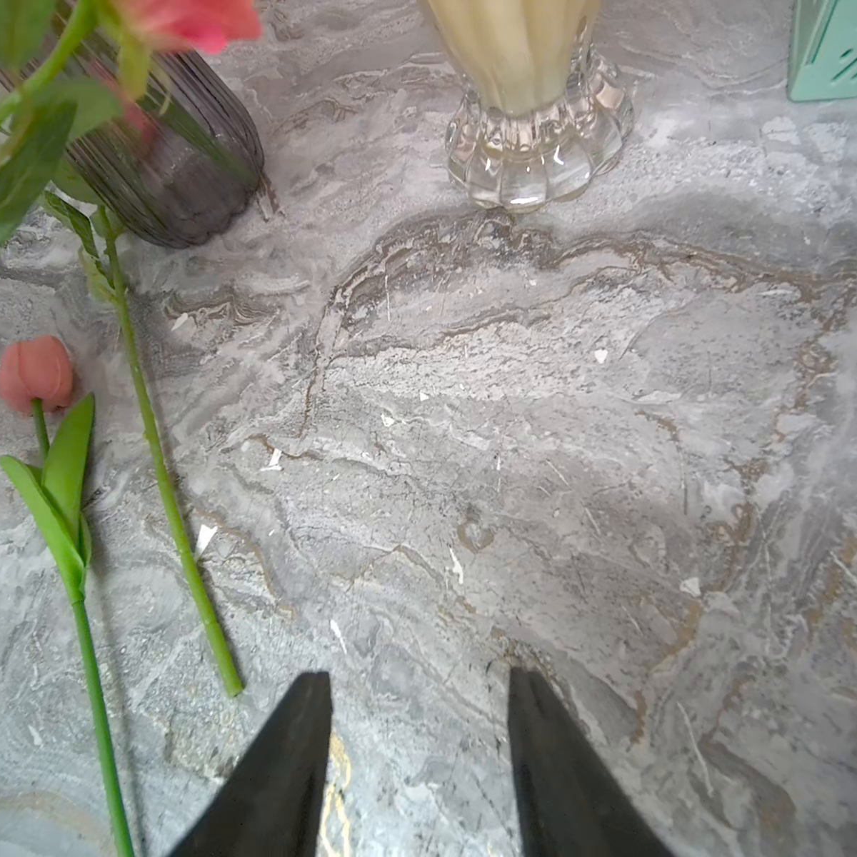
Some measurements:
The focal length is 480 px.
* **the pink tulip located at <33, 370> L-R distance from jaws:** Left 23.0 cm
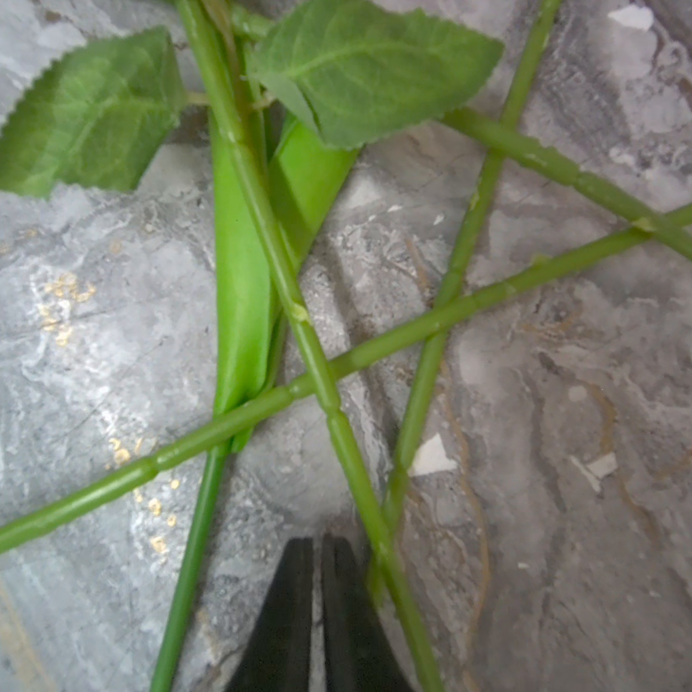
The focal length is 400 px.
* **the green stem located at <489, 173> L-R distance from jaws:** Right 4.4 cm
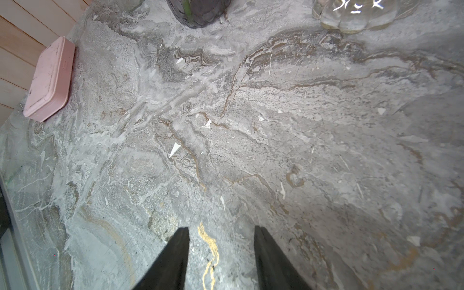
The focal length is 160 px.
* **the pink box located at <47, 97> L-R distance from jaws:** Left 34.6 cm
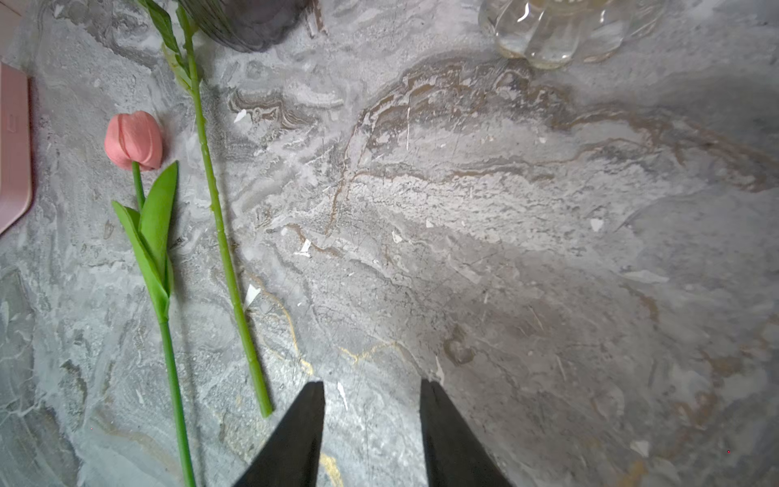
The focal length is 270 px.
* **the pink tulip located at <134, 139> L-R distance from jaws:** Left 18.9 cm
